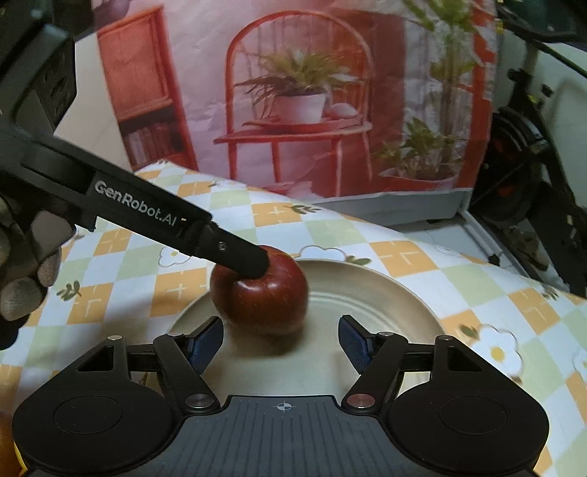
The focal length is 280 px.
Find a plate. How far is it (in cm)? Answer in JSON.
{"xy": [308, 363], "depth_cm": 17.5}
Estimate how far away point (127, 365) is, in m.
0.070
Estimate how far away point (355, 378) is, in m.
0.162
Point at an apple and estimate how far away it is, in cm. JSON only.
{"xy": [270, 303], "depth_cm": 15.4}
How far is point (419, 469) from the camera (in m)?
0.033
